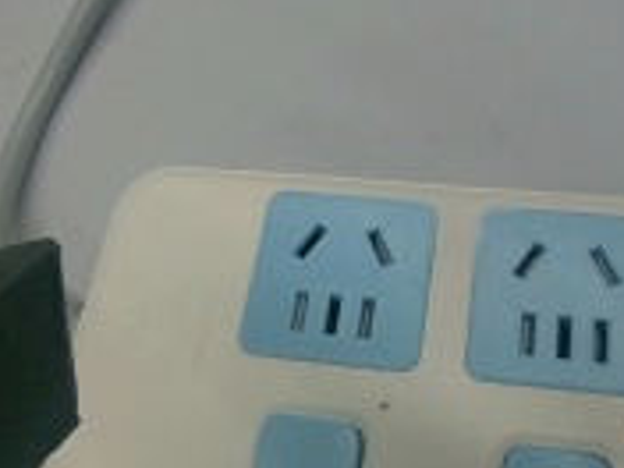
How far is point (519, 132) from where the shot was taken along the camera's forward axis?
7.39 inches

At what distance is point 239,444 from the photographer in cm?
13.8

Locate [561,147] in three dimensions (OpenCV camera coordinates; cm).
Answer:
(6.1, -2.1, 18.4)

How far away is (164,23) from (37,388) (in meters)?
0.158

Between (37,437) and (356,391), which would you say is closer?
(37,437)

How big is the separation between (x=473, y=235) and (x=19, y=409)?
0.296 feet

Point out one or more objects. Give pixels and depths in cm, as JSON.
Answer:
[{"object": "white power strip", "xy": [459, 413], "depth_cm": 13.3}]

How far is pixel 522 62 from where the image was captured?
7.72 inches

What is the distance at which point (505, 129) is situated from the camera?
0.189 m

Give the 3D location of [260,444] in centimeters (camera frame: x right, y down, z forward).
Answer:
(-0.9, 3.7, 13.6)

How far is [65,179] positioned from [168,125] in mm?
30

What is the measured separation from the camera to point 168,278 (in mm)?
155

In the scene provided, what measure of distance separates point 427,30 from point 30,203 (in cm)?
11.4

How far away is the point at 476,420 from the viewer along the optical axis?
5.20 inches

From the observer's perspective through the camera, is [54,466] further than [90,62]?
No

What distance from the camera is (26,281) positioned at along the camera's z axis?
0.083 m

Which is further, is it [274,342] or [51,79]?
[51,79]

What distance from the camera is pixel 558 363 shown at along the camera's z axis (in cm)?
13.3
